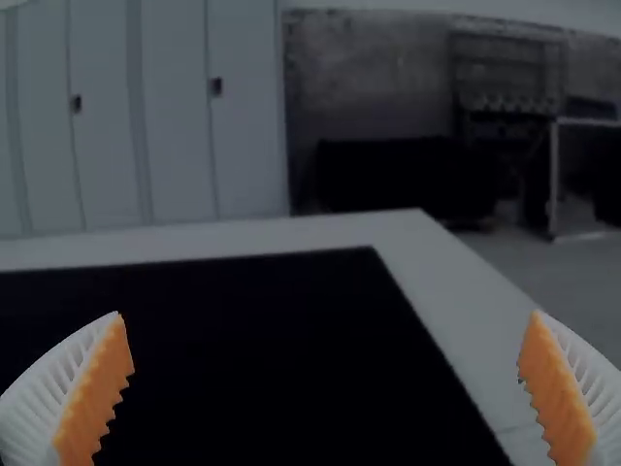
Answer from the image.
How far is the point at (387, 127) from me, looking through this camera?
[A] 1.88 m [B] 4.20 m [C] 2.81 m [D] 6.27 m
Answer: [B]
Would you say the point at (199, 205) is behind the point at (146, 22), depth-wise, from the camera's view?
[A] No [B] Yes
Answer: [B]
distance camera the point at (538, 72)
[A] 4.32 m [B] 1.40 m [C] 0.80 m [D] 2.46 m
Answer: [A]
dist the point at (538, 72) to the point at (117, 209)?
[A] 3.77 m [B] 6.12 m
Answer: [A]
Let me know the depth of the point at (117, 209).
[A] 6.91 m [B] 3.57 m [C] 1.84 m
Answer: [B]
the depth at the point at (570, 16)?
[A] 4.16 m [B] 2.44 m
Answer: [A]
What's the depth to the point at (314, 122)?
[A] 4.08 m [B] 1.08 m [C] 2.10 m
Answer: [A]
